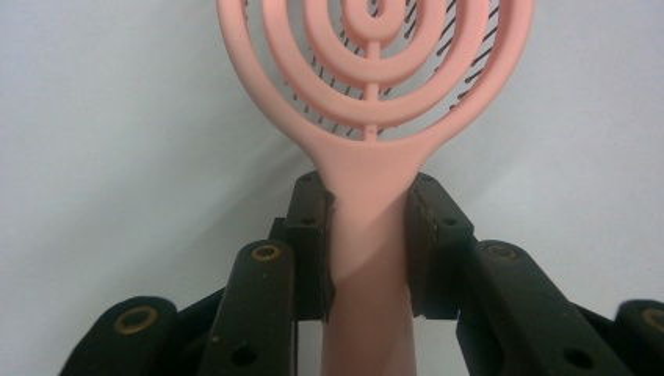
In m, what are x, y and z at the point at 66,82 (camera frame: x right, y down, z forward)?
(-0.122, -0.049, 0.155)

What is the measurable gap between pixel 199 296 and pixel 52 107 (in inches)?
4.33

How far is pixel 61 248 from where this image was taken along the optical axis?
14.2cm

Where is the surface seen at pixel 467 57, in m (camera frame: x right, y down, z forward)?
(0.028, -0.027, 0.071)

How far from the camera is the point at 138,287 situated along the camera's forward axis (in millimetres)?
139

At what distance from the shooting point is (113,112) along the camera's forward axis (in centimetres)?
15.2

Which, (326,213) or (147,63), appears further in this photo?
(147,63)

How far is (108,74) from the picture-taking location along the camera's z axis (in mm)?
155

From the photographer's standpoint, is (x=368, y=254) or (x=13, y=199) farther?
(x=13, y=199)

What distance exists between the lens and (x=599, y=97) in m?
0.151

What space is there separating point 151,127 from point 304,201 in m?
0.108

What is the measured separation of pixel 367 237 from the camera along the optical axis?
8.0cm

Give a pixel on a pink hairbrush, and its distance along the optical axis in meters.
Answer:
(373,94), 0.070 meters

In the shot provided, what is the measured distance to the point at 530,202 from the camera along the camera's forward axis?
0.469ft

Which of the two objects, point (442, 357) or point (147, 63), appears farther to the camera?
point (147, 63)

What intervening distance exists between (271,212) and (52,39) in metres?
0.134

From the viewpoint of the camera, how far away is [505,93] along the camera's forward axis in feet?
0.497

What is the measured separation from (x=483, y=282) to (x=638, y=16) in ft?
0.583
